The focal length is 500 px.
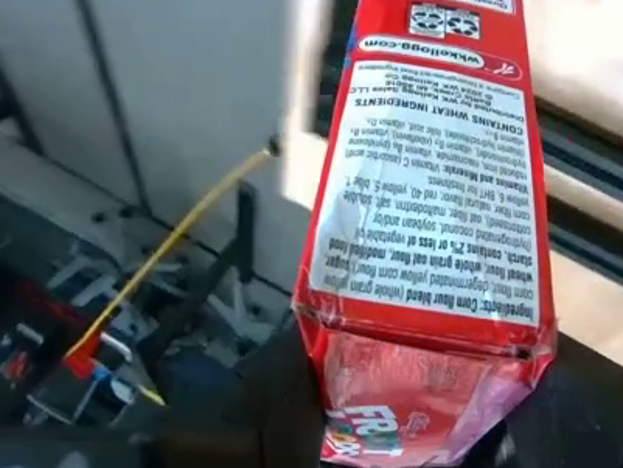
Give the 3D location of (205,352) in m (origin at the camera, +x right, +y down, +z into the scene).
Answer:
(-0.582, 0.664, 2.903)

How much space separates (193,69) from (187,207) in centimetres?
92.4

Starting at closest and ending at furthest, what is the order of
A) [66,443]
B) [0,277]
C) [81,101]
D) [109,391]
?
[66,443]
[0,277]
[81,101]
[109,391]

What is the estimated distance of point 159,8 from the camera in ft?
5.318

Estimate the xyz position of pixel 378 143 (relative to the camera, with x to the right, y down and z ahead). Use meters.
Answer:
(0.012, -0.016, 0.090)

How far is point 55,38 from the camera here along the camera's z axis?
205.9cm

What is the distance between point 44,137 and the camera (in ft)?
9.184

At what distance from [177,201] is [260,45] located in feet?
4.024

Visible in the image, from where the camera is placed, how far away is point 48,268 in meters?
3.065

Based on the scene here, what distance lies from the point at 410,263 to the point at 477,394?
27 mm

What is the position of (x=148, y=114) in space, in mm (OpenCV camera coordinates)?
(-642, -477, 2106)

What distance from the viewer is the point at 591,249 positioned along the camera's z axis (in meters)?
0.262

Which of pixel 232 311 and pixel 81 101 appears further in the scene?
pixel 232 311

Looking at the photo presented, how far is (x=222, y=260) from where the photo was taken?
7.947 ft

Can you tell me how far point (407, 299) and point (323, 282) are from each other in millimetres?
13

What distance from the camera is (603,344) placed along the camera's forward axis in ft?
1.101

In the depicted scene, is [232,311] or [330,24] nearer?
[330,24]

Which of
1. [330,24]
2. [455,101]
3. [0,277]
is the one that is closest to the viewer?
[455,101]

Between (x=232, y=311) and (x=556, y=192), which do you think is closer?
(x=556, y=192)

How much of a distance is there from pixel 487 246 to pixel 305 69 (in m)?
0.224

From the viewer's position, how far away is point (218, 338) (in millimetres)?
2979

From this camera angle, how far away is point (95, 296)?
2876mm

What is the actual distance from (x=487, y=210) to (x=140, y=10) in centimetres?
183.3
